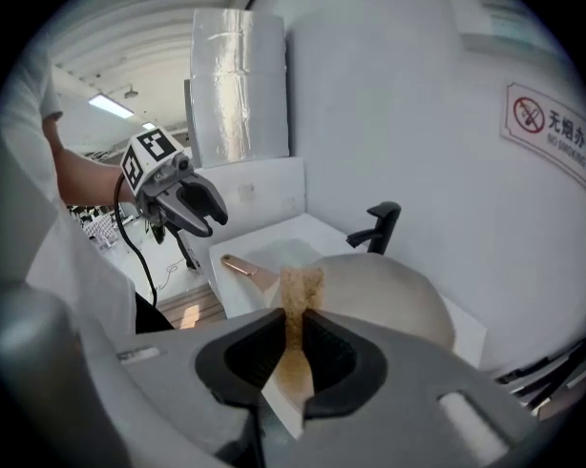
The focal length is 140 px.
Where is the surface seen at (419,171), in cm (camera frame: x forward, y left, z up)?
(24.3, -27.9, 14.1)

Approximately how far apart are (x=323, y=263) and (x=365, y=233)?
11.9 centimetres

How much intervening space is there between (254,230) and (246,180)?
190mm

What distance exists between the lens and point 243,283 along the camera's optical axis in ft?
1.06

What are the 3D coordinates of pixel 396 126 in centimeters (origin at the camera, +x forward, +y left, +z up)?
(24.4, -23.8, 25.1)

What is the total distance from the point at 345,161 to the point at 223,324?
1.567 feet

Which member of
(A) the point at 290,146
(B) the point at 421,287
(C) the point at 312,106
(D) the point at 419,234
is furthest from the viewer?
(A) the point at 290,146

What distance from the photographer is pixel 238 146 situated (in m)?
0.48

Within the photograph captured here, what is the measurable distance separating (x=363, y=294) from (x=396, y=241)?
176mm

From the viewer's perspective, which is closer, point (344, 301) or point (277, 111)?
point (344, 301)

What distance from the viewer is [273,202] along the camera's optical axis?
56.2cm

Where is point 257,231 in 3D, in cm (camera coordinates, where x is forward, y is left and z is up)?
(52.2, 13.2, 1.1)

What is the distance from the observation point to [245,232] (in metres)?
0.54

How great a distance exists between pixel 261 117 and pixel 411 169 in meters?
0.53

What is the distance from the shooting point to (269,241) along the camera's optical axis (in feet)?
1.55

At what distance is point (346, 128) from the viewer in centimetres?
35.2

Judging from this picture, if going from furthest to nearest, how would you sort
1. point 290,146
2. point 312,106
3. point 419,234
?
point 290,146
point 312,106
point 419,234

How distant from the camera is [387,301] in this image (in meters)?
0.26

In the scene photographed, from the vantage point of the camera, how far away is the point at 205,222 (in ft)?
0.68

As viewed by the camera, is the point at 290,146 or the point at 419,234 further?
the point at 290,146

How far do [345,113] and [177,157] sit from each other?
1.420ft

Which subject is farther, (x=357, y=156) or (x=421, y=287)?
(x=357, y=156)

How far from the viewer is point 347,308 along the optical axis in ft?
0.95
